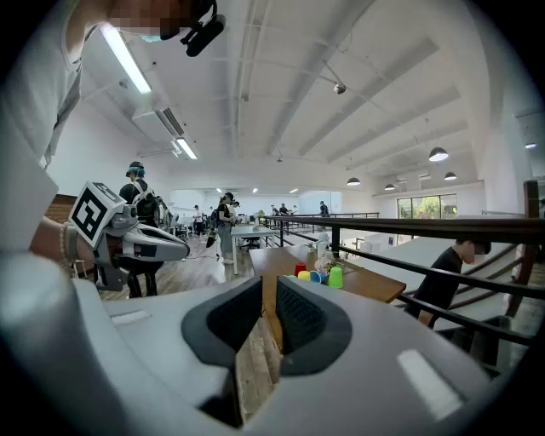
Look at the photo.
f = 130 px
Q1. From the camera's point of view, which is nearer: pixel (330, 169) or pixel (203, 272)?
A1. Pixel (203, 272).

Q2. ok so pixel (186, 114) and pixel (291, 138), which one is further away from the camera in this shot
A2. Pixel (291, 138).

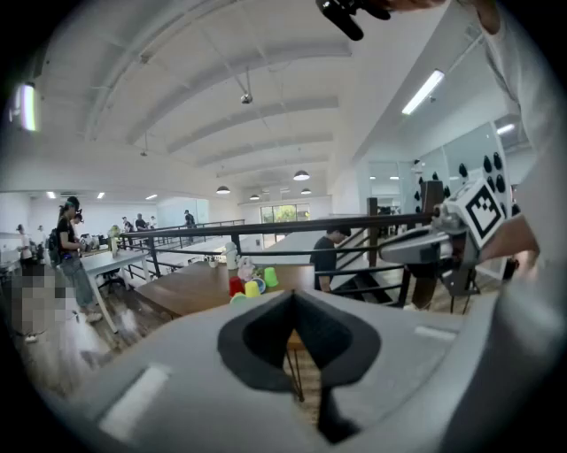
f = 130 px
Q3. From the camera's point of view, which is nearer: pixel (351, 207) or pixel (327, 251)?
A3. Pixel (327, 251).

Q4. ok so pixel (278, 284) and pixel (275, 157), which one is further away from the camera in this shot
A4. Pixel (275, 157).

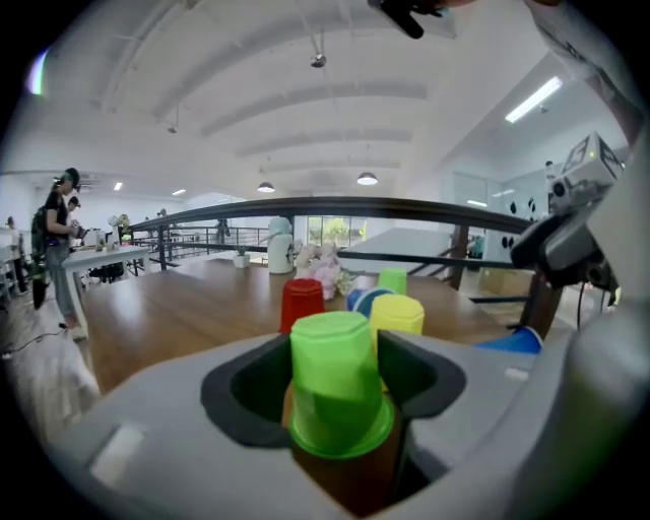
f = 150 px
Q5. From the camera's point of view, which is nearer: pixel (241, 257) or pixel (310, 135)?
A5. Pixel (241, 257).

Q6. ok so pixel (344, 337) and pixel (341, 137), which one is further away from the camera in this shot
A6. Pixel (341, 137).

